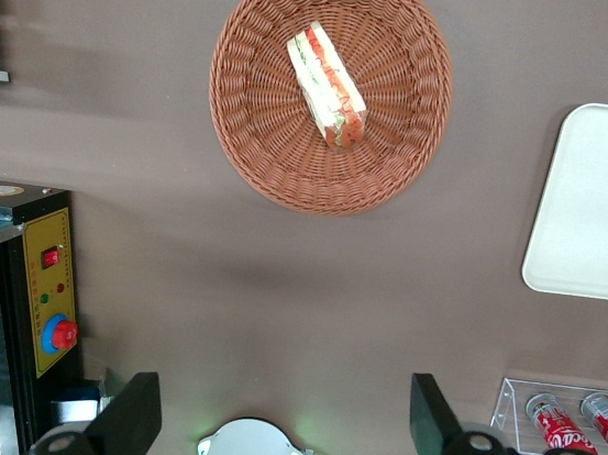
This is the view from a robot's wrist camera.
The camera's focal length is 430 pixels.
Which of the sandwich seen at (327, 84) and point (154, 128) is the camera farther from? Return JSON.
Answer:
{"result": "point (154, 128)"}
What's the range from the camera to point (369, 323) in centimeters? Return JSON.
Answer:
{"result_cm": 65.8}
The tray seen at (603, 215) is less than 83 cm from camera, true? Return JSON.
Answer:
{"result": true}
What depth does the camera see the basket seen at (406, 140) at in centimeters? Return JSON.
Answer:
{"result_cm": 55.7}
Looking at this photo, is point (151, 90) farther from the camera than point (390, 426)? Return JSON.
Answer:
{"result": false}
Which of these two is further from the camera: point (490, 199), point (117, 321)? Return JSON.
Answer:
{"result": "point (117, 321)"}
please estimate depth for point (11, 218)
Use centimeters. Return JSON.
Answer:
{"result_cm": 52.9}
